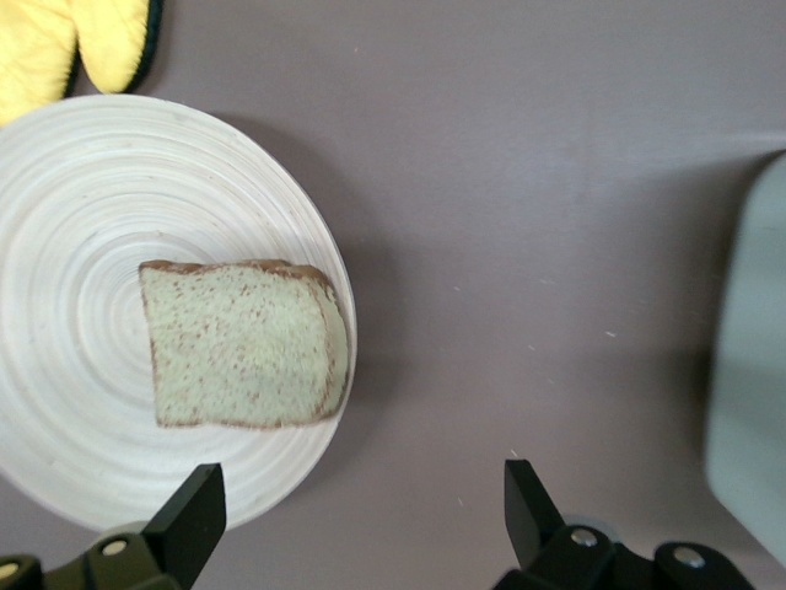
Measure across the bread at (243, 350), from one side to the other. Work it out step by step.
True span ≈ 11.2 cm
Edge pixels: (243, 262), (243, 427)
Span in the image = 427 − 262 = 165 px
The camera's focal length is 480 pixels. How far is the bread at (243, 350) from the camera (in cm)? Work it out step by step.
Depth = focal length × true span / span in the image = 480 × 11.2 / 165 = 32.6 cm
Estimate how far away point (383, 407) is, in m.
0.35
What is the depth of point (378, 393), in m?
0.35
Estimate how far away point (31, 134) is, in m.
0.31
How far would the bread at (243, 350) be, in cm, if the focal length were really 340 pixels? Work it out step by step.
Depth = focal length × true span / span in the image = 340 × 11.2 / 165 = 23.1 cm
